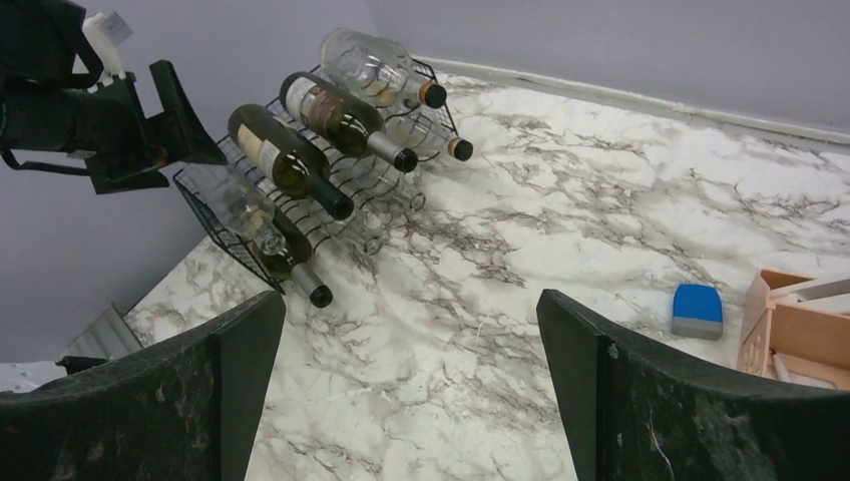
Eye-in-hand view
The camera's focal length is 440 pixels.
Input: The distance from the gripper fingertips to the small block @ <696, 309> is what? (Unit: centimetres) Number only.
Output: 39.6
